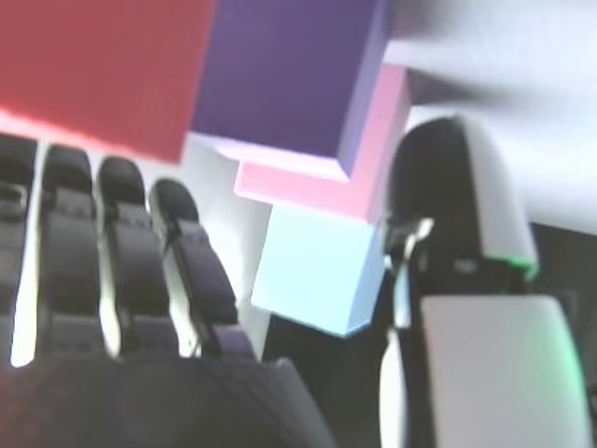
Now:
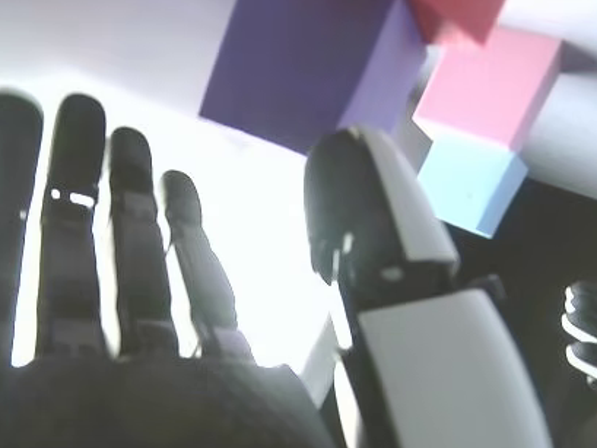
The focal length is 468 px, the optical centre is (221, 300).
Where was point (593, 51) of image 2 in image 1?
[451, 78]
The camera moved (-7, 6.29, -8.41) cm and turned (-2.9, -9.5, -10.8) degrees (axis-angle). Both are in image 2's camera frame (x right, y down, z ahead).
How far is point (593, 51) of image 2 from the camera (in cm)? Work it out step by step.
Same point in image 1: (451, 78)
Lens distortion: too large to triangulate
Estimated depth ≈ 25.6 cm
